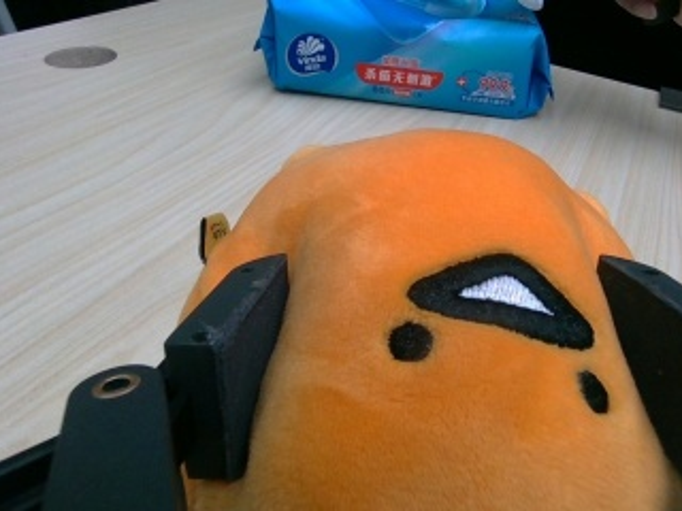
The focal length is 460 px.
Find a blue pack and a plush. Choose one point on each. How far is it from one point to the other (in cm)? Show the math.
Blue pack: pixel (429, 54), depth ~ 31.2 cm
Plush: pixel (448, 399), depth ~ 6.5 cm
Gap across the image ~ 15.7 cm
Depth gap = 31.2 - 6.5 = 24.7 cm
Straight-line distance = sqrt(gap across the image**2 + depth gap**2) = sqrt(15.7**2 + 24.7**2) = 29.3 cm
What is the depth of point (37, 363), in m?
0.161
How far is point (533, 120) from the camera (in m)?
0.344
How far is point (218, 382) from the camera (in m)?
0.065
